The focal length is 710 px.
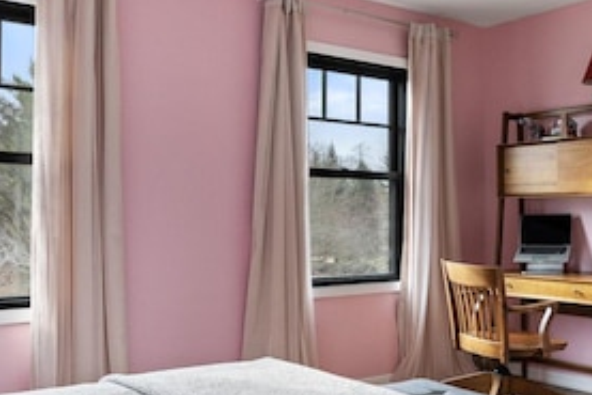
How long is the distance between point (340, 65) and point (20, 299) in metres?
2.38

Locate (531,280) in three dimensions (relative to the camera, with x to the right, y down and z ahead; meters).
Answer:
(1.37, 0.50, 4.19)

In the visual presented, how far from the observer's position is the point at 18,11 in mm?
3286

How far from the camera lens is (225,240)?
3817mm

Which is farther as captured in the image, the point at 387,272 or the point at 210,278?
the point at 387,272

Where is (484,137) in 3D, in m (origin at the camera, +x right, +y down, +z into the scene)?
(1.33, -0.41, 5.14)

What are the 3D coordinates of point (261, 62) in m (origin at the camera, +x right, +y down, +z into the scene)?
(-0.20, -0.74, 3.98)

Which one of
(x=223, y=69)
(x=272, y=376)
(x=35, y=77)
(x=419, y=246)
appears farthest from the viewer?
(x=419, y=246)

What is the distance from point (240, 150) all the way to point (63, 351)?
1.44 metres

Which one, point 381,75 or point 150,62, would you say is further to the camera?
point 381,75

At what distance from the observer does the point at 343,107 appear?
4517 millimetres

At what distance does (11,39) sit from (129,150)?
2.39 ft

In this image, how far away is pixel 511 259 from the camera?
4.93 meters

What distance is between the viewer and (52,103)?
3.18 m

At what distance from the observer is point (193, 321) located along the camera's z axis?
3668mm

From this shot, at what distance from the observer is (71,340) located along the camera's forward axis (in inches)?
124

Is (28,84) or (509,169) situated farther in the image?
(509,169)

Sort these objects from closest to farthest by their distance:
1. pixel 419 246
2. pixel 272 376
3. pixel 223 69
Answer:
1. pixel 272 376
2. pixel 223 69
3. pixel 419 246

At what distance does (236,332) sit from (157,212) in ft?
2.66

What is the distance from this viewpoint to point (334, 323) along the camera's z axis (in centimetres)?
427

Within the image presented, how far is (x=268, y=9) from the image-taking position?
3.98m

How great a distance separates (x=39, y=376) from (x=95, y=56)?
58.6 inches

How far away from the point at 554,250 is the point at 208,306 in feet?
7.35
